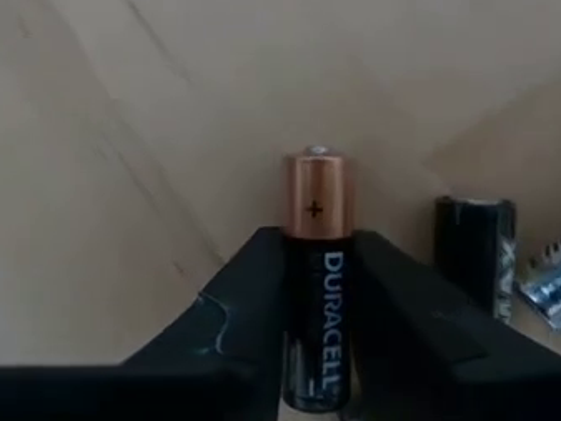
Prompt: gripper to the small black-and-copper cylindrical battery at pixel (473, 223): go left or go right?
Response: right

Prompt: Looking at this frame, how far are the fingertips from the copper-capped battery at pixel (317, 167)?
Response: approx. 2.3 cm

